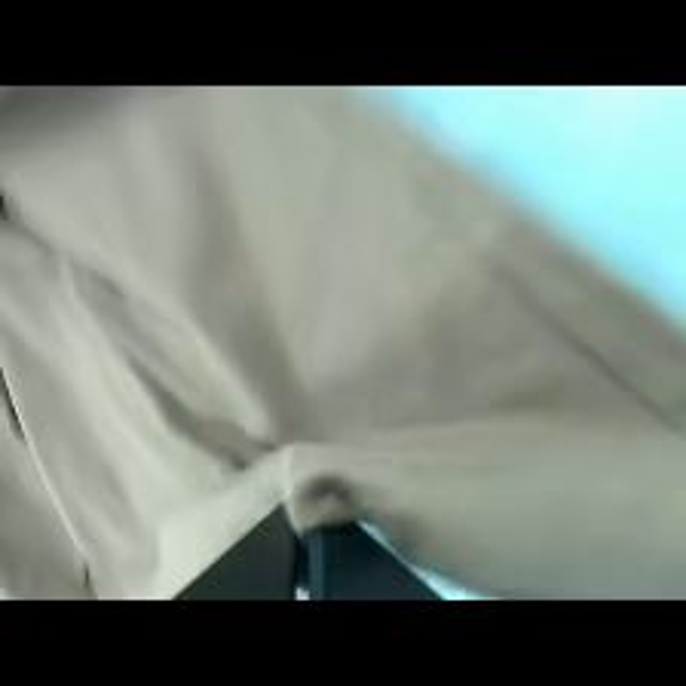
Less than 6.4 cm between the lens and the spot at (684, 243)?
No
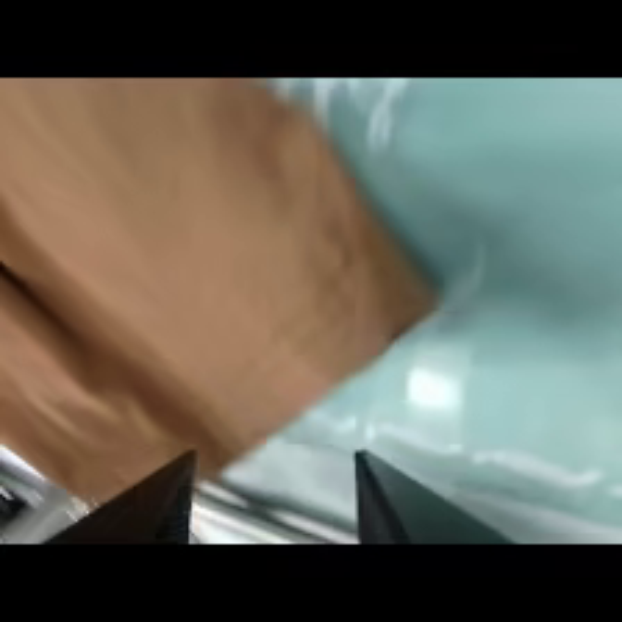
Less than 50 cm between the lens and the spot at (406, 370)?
Yes
